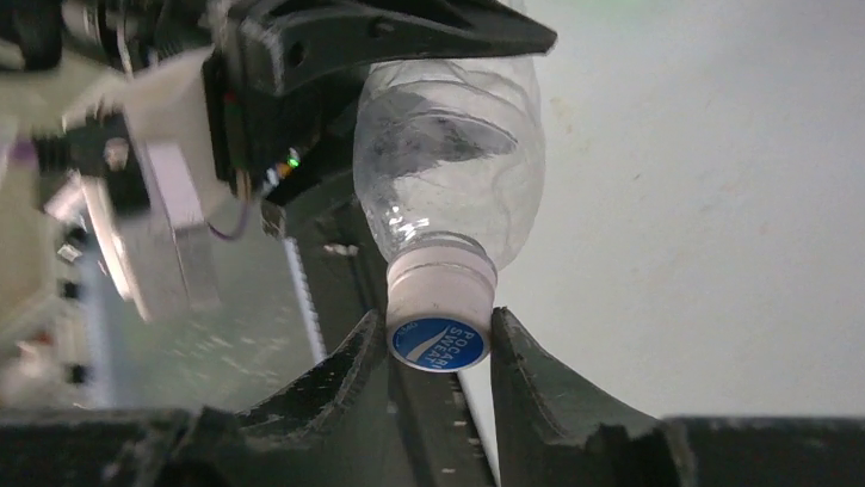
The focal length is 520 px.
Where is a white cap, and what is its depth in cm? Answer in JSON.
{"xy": [440, 276], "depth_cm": 13.2}
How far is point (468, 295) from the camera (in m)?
0.130
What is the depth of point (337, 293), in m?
0.488
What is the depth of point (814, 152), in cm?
32.5
